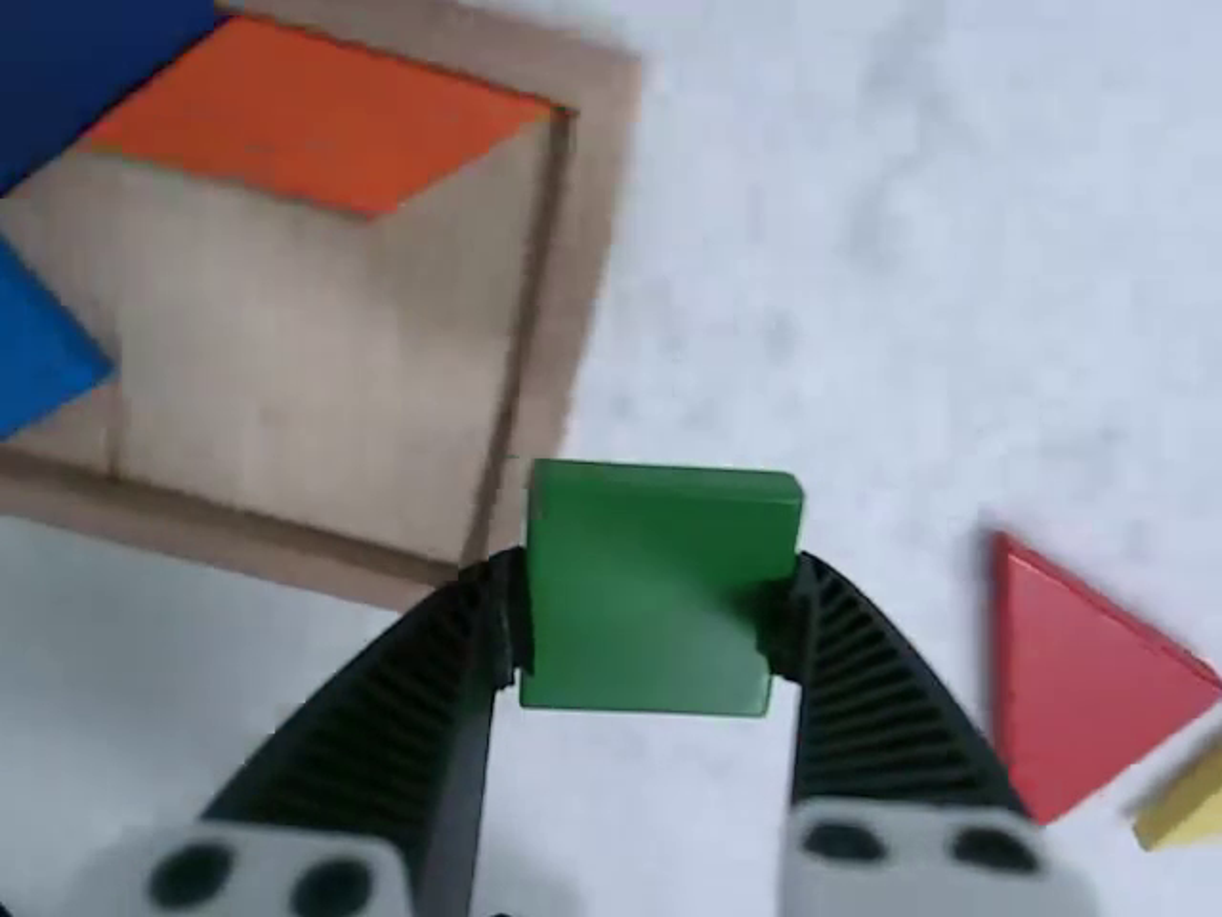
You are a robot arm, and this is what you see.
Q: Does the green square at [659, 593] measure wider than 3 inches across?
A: Nope.
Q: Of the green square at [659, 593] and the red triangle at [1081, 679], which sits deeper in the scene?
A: The red triangle.
